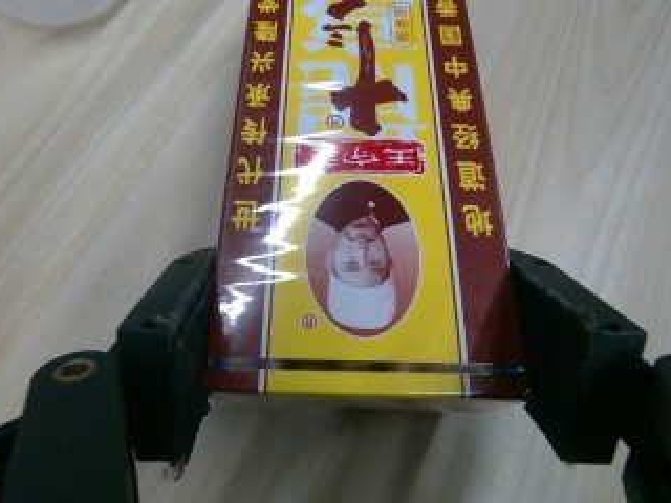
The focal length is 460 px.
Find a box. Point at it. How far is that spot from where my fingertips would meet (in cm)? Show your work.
Where the fingertips would meet: pixel (355, 282), depth: about 11.4 cm
Box: pixel (363, 311), depth: about 8.0 cm
Ahead = object depth - fingertip depth = 8.0 - 11.4 = -3.4 cm
Right of the fingertips: about -0.1 cm
Down from the fingertips: about 0.3 cm
Distance = sqrt(ahead^2 + right^2 + down^2) = sqrt((-3.4)^2 + (-0.1)^2 + 0.3^2) = 3.4 cm
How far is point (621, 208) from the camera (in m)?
0.140
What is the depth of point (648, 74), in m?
0.159
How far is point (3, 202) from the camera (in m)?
0.131
